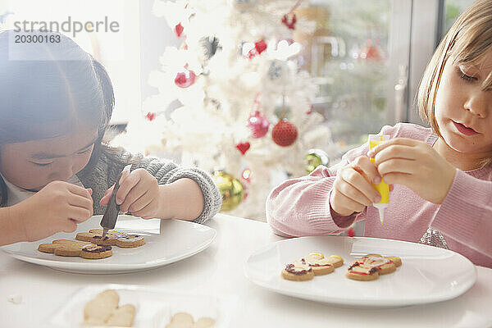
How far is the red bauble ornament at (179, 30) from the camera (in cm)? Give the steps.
Edge pixels: (179, 22), (179, 37)
True span ≈ 5.5 cm
Span in pixels = 37 - 22 = 15 px
Focal length ≈ 510 px
Depth = focal length * true span / span in pixels = 510 * 5.5 / 15 = 187.0 cm
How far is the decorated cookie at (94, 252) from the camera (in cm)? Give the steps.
Edge pixels: (80, 251), (112, 251)
True span ≈ 4.5 cm
Span in pixels = 112 - 80 = 32 px
Depth = focal length * true span / span in pixels = 510 * 4.5 / 32 = 71.7 cm
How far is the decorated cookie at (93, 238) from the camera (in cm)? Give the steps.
Edge pixels: (76, 234), (115, 243)
True span ≈ 6.1 cm
Span in pixels = sqrt((115 - 76)^2 + (243 - 234)^2) = 40 px
Depth = focal length * true span / span in pixels = 510 * 6.1 / 40 = 77.8 cm
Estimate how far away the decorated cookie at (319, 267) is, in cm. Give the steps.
Edge pixels: (303, 259), (334, 270)
True span ≈ 4.4 cm
Span in pixels = sqrt((334 - 303)^2 + (270 - 259)^2) = 33 px
Depth = focal length * true span / span in pixels = 510 * 4.4 / 33 = 68.0 cm
